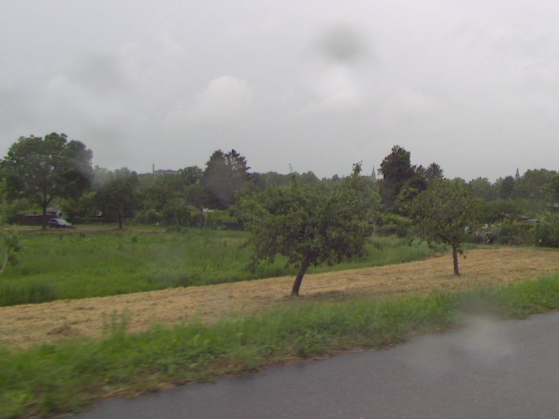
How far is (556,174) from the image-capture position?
1979 inches

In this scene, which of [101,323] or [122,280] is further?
[122,280]

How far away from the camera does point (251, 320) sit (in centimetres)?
1659

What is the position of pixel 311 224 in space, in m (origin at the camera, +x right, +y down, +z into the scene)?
(1.08, 0.48, 20.82)

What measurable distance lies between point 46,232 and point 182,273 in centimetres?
5416

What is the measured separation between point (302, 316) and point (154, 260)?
2432cm

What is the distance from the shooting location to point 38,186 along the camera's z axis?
263ft

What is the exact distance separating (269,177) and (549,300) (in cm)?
1467

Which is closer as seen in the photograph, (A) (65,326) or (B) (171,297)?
(A) (65,326)

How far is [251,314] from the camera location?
60.7ft

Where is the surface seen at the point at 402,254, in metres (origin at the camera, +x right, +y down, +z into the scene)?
(8.79, 3.08, 44.20)

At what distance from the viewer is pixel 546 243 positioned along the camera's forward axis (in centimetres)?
4985

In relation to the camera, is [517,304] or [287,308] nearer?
[517,304]

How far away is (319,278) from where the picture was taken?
32341 millimetres

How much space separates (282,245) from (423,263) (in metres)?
21.4

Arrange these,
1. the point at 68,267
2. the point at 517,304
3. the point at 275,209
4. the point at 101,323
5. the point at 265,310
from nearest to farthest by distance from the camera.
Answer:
the point at 517,304 → the point at 101,323 → the point at 265,310 → the point at 275,209 → the point at 68,267

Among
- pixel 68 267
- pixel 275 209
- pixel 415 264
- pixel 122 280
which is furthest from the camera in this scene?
pixel 415 264

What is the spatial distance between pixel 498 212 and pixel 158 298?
42.5 metres

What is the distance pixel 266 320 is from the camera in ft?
54.5

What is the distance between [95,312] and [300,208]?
7613 mm

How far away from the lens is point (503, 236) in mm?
54294

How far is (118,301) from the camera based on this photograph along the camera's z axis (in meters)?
25.7

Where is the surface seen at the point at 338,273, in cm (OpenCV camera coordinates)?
(323, 339, 3422)
